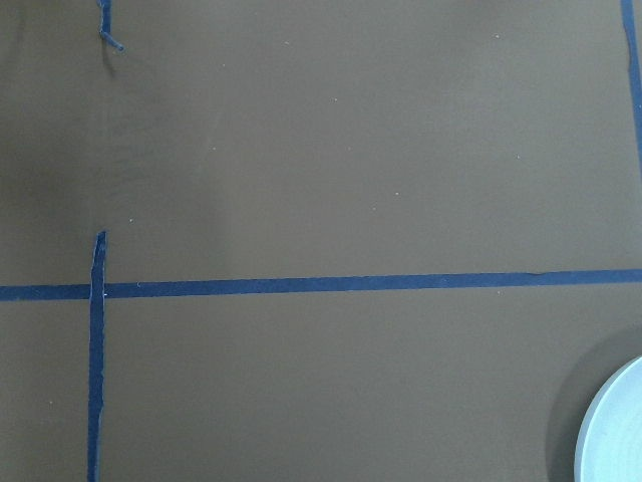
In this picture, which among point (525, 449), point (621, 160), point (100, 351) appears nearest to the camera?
point (100, 351)

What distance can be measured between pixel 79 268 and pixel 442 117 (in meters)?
0.28

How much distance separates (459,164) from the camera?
343 mm

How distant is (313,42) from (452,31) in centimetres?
10.7

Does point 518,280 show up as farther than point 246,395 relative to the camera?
Yes

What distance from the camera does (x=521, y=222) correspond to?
344 mm

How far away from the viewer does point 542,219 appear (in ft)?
1.13

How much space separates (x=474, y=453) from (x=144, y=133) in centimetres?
31.8

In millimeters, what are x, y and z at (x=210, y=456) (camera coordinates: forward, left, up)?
(306, 73, -139)

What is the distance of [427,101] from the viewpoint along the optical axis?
345 millimetres

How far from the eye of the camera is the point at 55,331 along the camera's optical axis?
303 mm

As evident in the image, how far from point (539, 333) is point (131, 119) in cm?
32.5

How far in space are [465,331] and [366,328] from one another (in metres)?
0.07

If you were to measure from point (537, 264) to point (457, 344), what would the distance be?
0.276 feet

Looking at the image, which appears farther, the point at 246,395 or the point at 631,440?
the point at 631,440

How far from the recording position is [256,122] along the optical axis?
0.33 metres

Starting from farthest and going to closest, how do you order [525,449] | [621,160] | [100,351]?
[621,160] > [525,449] > [100,351]

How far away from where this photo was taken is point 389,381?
1.058 ft

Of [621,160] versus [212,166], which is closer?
[212,166]

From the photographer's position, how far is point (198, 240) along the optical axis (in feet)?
1.04

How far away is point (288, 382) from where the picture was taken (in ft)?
1.03

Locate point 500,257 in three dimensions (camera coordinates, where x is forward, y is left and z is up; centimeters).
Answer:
(34.0, -13.0, -1.0)

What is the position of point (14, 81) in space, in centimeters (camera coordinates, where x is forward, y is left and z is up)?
(31.6, 20.9, 11.0)
